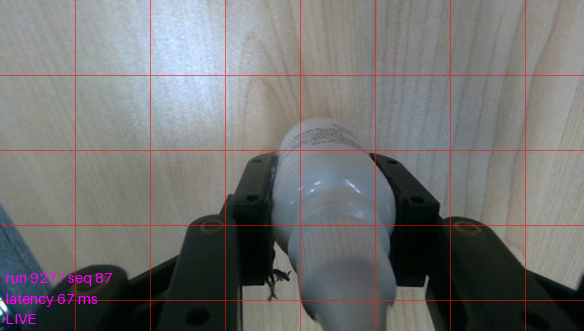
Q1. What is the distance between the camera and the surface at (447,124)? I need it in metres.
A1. 0.128

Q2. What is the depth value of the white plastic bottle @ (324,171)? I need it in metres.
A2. 0.073

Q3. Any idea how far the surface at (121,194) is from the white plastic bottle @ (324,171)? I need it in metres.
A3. 0.108

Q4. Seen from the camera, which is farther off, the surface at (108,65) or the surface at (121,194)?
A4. surface at (121,194)

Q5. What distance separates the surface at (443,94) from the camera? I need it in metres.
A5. 0.123

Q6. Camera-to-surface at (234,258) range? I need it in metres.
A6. 0.062

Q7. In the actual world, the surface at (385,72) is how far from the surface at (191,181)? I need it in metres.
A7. 0.095

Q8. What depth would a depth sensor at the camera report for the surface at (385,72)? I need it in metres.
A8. 0.118

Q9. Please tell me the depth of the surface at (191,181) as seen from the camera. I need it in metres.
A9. 0.136

